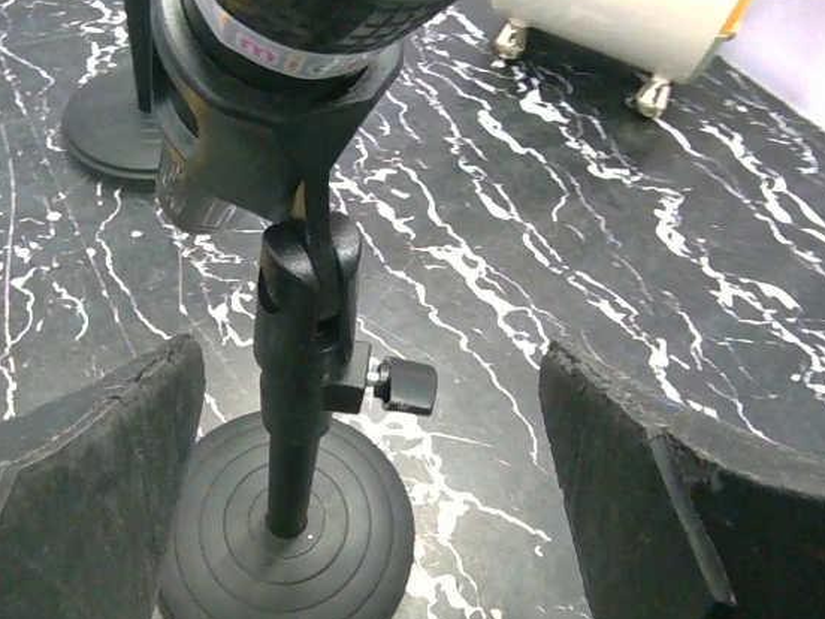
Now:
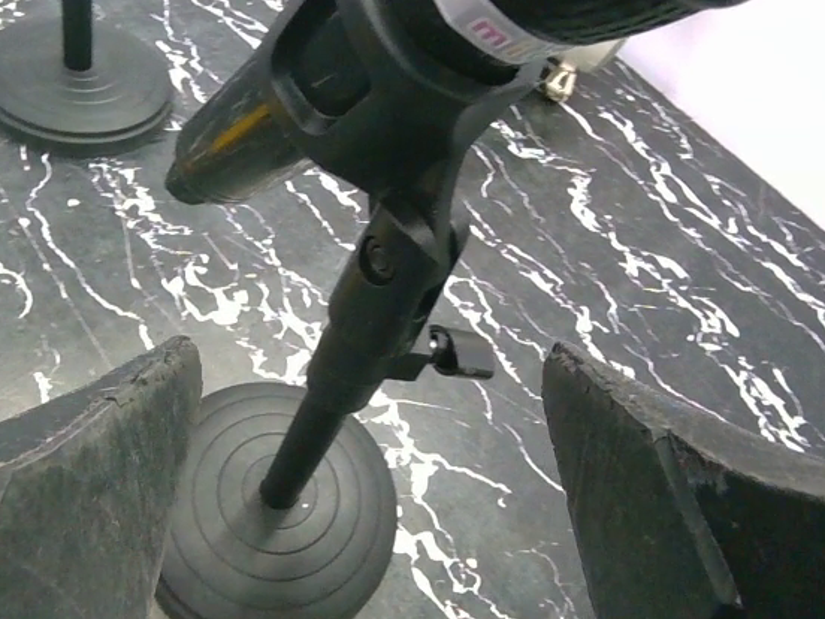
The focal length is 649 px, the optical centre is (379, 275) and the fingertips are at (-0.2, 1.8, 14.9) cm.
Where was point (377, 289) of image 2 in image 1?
[272, 317]
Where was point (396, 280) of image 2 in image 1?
[285, 308]
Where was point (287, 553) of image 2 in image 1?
[289, 584]
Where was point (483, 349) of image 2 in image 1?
[425, 382]
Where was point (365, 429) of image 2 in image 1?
[388, 462]
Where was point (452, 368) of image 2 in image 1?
[387, 401]
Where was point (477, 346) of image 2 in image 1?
[419, 378]
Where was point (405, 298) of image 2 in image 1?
[302, 327]
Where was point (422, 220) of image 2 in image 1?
[299, 247]
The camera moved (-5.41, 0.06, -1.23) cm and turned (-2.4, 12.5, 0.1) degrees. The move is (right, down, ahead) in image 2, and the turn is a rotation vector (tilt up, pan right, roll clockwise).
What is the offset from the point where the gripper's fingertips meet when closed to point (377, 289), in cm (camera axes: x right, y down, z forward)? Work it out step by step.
Same point in image 1: (272, 317)
Lens distortion: small
Corrected for the turn = (272, 317) rotated by (2.4, -12.5, -0.1) degrees = (119, 292)
Disparity in x = 119 - 377 = -258 px
Pixels from centre = 119 - 379 = -260 px
Depth = (focal length * move right - pixels from centre * move ahead) / disparity = (649 * (-5.41) - (-260) * (-1.23)) / (-258) = (-3511.09 - 319.8) / (-258) = -3830.89 / (-258) = 14.8 cm
Right of the camera = (x - centre x) * depth / focal length = (377 - 379) * 14.8 / 649 = 0.0 cm
Down from the camera = (y - centre y) * depth / focal length = (289 - 275) * 14.8 / 649 = 0.3 cm
From the fingertips = (right, down, depth) - fingertips = (0.0, 0.3, 14.8) - (-0.2, 1.8, 14.9) = (0.2, -1.5, -0.1) cm
If I closed now, would that point be between the fingertips? maybe
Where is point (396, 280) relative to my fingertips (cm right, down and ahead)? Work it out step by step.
Same point in image 1: (285, 308)
Lens distortion: small
Corrected for the turn = (285, 308) rotated by (2.4, -12.5, -0.1) degrees = (133, 282)
Disparity in x = 133 - 396 = -263 px
Pixels from centre = 133 - 379 = -246 px
Depth = (focal length * move right - pixels from centre * move ahead) / disparity = (649 * (-5.41) - (-246) * (-1.23)) / (-263) = (-3511.09 - 302.58) / (-263) = -3813.67 / (-263) = 14.5 cm
Right of the camera = (x - centre x) * depth / focal length = (396 - 379) * 14.5 / 649 = 0.4 cm
Down from the camera = (y - centre y) * depth / focal length = (280 - 275) * 14.5 / 649 = 0.1 cm
From the fingertips = (right, down, depth) - fingertips = (0.4, 0.1, 14.5) - (-0.2, 1.8, 14.9) = (0.6, -1.7, -0.4) cm
If I closed now, would that point be between the fingertips? maybe
